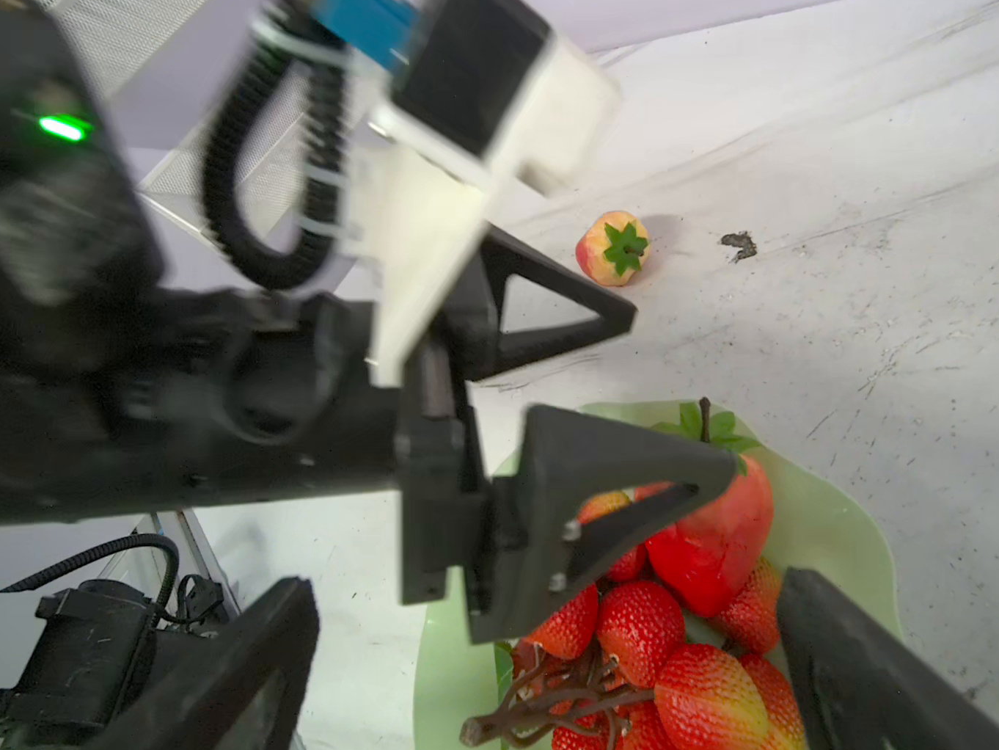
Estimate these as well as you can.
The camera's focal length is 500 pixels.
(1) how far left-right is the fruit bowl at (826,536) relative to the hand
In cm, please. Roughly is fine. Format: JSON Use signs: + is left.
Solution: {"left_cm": -12}
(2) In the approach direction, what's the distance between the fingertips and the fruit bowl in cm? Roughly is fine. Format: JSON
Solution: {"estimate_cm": 8}
